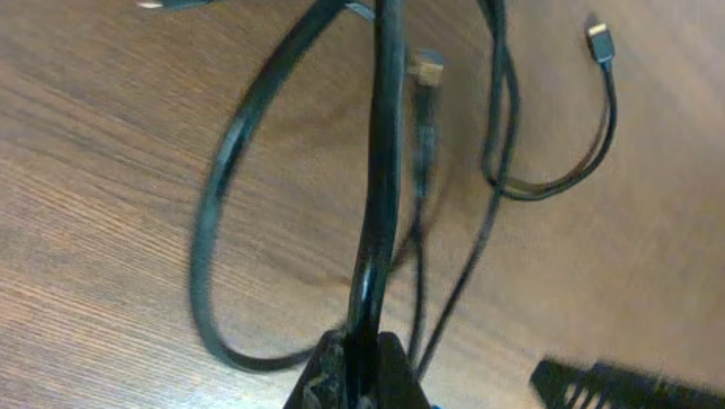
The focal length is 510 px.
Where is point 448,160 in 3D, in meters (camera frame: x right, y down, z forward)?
(0.058, -0.030, 0.340)

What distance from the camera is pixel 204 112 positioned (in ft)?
0.877

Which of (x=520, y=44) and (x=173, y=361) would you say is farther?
(x=520, y=44)

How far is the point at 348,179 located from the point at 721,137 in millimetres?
385

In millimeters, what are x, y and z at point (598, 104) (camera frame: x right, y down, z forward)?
(186, -79, 392)

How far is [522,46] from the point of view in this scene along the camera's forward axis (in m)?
0.351

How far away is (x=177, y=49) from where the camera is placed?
0.841 ft

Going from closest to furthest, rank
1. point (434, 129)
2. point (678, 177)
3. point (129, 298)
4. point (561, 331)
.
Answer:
point (129, 298), point (434, 129), point (561, 331), point (678, 177)

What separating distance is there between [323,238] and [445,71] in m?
0.134

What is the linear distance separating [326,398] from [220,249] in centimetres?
22.7

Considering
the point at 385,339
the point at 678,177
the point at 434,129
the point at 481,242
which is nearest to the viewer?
the point at 385,339

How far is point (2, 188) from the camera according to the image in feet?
0.770

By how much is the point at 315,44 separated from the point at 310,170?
7.2 cm

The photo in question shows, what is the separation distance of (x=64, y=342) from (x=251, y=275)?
0.318 ft

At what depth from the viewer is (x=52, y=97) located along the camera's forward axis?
237 mm

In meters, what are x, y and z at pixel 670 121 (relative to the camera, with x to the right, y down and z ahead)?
(0.269, -0.072, 0.434)

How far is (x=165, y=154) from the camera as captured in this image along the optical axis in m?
0.263

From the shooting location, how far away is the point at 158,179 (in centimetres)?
26.4

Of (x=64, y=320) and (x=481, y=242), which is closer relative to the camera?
(x=64, y=320)

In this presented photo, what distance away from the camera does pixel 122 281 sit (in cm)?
26.5

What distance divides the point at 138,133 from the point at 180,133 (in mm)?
20

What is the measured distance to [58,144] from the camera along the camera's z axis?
0.241 m

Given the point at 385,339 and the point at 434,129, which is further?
the point at 434,129
